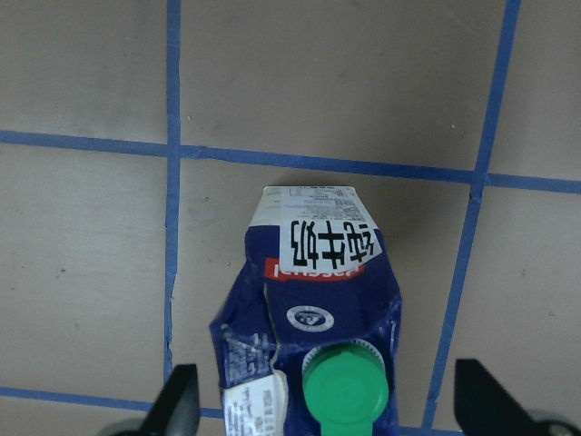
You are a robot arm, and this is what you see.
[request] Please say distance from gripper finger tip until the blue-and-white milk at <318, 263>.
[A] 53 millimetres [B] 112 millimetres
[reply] A
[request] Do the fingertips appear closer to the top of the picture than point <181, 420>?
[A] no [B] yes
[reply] B
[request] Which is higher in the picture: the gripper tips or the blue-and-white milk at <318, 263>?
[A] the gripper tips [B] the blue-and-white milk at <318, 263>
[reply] B
